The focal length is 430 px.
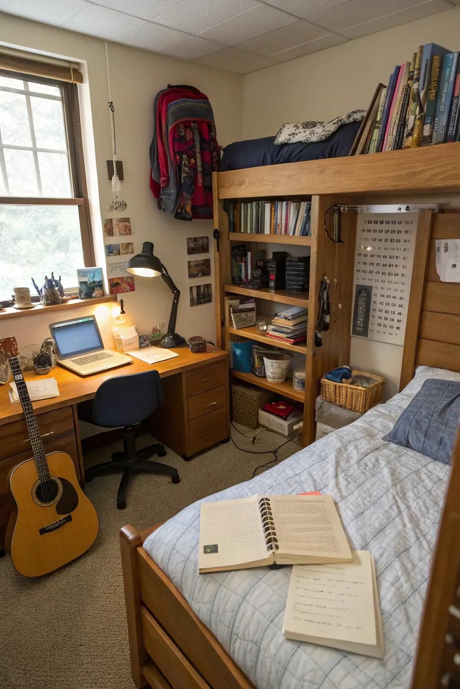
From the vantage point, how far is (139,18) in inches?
85.5

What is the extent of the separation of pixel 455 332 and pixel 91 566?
2151 mm

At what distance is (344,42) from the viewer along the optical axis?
2545 mm

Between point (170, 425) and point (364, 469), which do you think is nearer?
point (364, 469)

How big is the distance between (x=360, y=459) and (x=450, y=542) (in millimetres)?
1228

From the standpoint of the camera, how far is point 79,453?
2260 mm

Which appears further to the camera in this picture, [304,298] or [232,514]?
[304,298]

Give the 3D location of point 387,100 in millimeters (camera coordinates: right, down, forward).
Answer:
(717, -1118, 1949)

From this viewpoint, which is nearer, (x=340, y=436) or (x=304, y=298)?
(x=340, y=436)

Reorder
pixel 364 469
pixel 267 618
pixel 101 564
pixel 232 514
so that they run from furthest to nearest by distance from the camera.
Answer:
pixel 101 564 → pixel 364 469 → pixel 232 514 → pixel 267 618

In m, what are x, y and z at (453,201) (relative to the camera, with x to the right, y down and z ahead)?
(1.15, -0.74, 2.19)

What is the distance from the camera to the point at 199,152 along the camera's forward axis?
2.82 metres

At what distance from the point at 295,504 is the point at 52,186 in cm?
232

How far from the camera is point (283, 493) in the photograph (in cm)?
152

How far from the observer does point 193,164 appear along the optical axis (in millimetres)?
2812

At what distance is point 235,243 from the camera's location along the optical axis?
3.18m

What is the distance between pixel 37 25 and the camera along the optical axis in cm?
226

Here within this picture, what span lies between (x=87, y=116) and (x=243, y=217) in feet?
3.72

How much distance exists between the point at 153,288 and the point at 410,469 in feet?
6.72

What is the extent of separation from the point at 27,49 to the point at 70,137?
0.47 m

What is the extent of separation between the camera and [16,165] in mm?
2445

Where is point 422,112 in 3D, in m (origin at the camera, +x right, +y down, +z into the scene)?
(0.82, -0.99, 1.82)

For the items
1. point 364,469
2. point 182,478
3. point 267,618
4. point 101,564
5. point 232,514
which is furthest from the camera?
point 182,478
